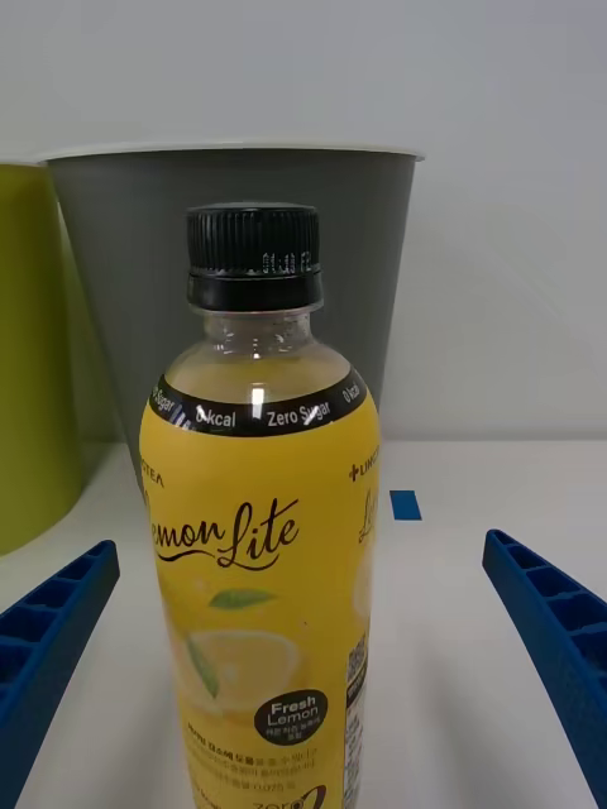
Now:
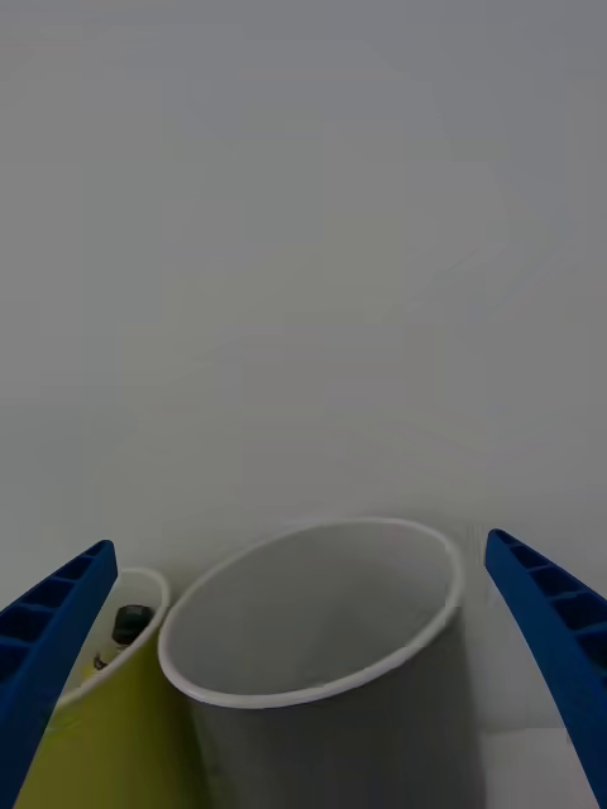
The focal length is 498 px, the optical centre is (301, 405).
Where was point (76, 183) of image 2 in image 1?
out of view
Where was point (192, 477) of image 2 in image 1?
[103, 47]
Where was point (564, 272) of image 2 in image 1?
out of view
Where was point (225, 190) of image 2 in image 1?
out of view
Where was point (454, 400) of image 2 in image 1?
[439, 17]
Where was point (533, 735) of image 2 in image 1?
[407, 441]
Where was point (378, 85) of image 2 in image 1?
out of view
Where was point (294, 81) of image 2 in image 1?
out of view
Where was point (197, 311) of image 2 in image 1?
out of view
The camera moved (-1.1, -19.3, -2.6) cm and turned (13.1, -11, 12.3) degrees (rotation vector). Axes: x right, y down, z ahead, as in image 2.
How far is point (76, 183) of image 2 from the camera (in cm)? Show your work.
In image 1: out of view, so can't triangulate
Depth ~ 38.5 cm
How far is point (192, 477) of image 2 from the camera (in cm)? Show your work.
In image 1: (103, 47)
Lens distortion: small
Without the rotation = (103, 47) rotated by (-13.1, 11, -12.3) degrees = (174, 243)
Parallax in y = 243 - 477 = -234 px
Pixels from centre = 243 - 405 = -162 px
Depth = (focal length * move down - pixels from centre * move ahead) / parallax = (498 * (-19.3) - (-162) * (-2.6)) / (-234) = (-9611.4 - 421.2) / (-234) = -10032.6 / (-234) = 42.9 cm
